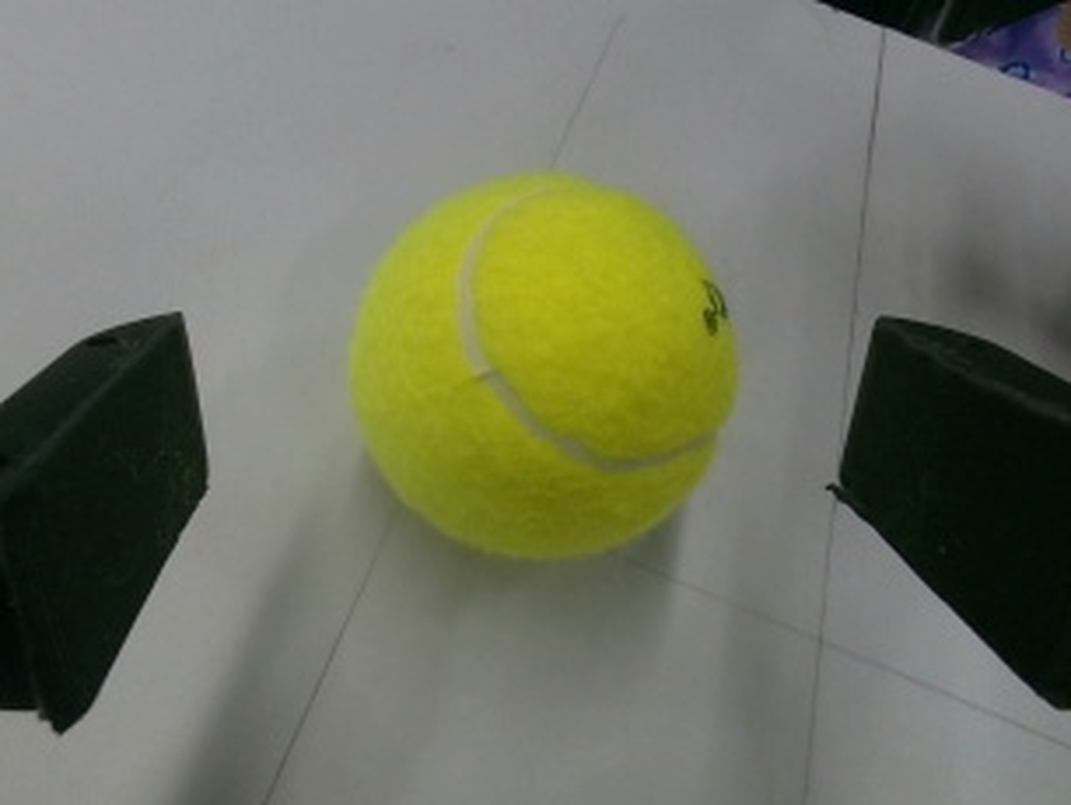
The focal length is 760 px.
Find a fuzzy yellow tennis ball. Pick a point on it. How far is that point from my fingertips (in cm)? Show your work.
Where the fingertips would meet: at (508, 387), depth ≈ 10.8 cm
Fuzzy yellow tennis ball: at (544, 369), depth ≈ 10.6 cm
Forward = object depth - fingertip depth = 10.6 - 10.8 = -0.2 cm
Right of the fingertips ≈ 0.5 cm
Down from the fingertips ≈ -0.2 cm
Straight-line distance = √(forward² + right² + down²) = √((-0.2)² + 0.5² + (-0.2)²) = 0.6 cm
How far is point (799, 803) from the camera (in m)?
0.142
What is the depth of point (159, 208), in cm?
18.0
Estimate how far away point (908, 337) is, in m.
0.090
